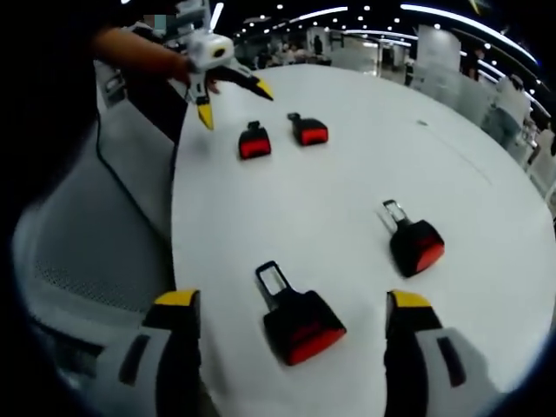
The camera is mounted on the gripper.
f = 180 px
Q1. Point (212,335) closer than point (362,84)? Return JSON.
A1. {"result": true}

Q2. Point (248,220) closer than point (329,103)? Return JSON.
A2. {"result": true}

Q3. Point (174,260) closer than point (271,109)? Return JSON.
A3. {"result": true}

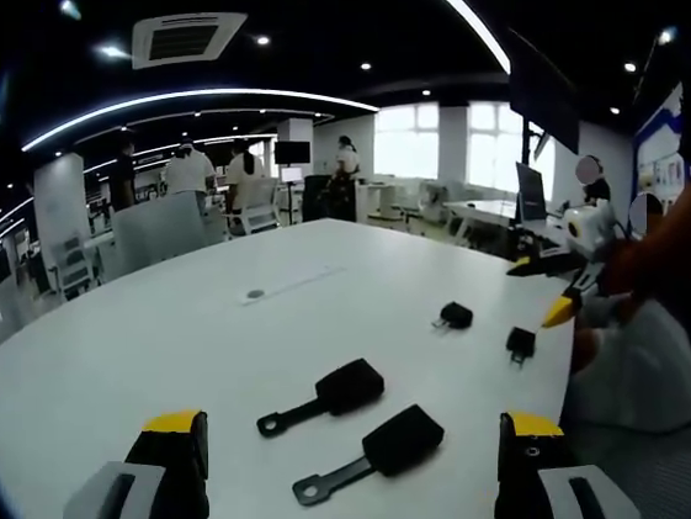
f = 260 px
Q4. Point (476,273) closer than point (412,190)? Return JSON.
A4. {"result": true}

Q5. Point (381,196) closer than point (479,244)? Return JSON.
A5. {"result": false}

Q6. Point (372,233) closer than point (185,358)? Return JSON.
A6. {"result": false}

